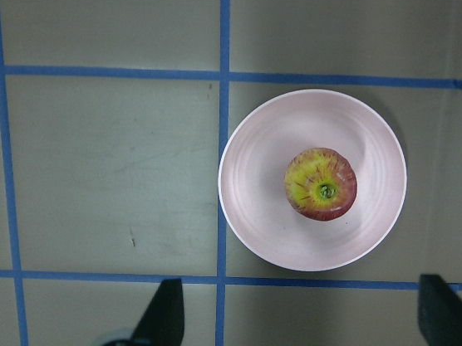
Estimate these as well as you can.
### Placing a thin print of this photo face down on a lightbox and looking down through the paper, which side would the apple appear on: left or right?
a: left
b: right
a

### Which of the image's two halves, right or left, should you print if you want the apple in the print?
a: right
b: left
a

